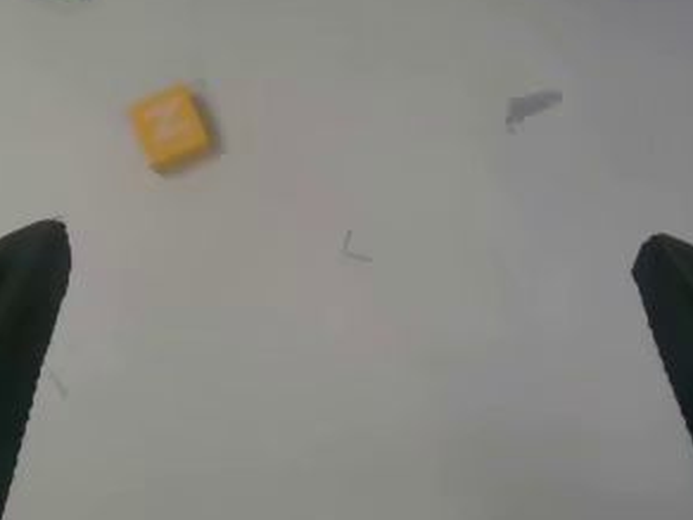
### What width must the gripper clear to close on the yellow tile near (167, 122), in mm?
28mm

